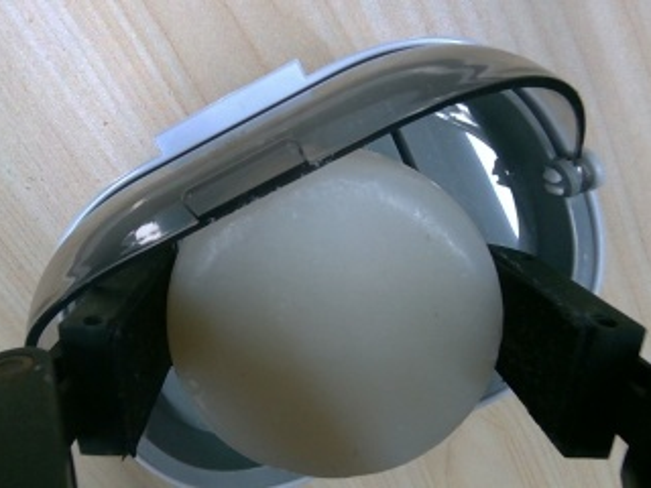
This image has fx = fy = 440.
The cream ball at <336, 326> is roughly 6.1 cm across.
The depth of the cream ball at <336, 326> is 7.7 cm.
